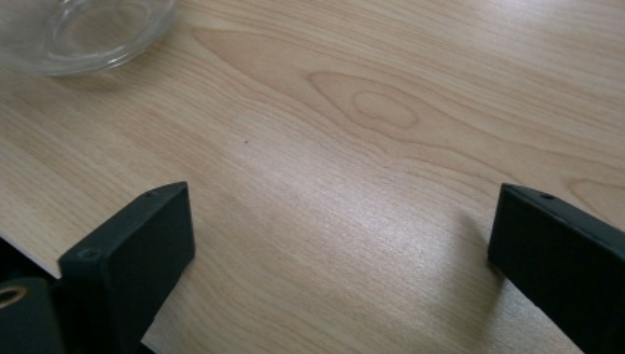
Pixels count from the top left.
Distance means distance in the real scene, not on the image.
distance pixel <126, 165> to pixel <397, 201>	9.3 centimeters
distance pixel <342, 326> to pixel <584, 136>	10.8 centimeters
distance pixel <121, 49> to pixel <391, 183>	12.1 centimeters
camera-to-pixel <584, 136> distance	11.4 centimeters
